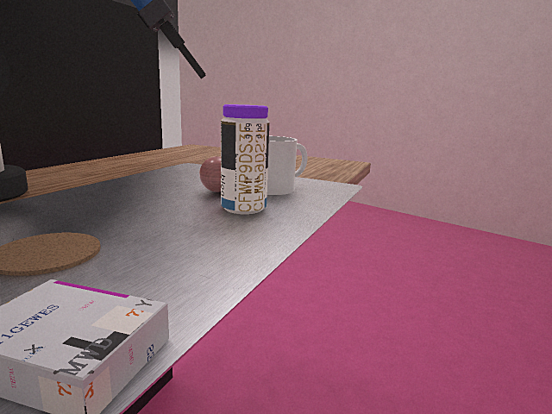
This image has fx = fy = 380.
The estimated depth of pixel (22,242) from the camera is 37 centimetres.
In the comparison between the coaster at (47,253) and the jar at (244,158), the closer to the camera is the coaster.
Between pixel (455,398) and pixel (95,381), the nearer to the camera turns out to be pixel (95,381).
